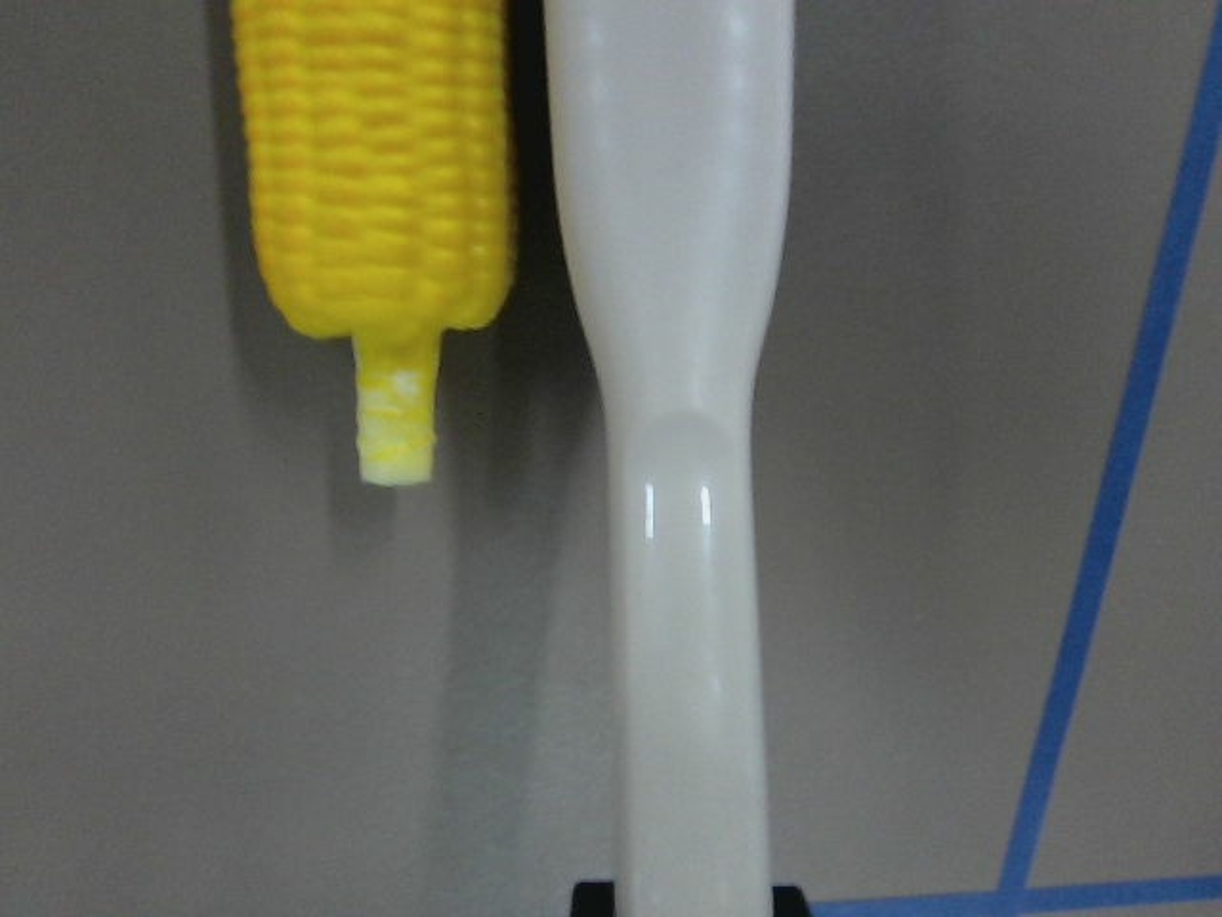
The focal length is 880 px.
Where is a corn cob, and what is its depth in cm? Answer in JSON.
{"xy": [375, 100], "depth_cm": 15.5}
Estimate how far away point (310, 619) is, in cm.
21.6
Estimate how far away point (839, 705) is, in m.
0.25
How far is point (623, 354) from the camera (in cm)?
12.7
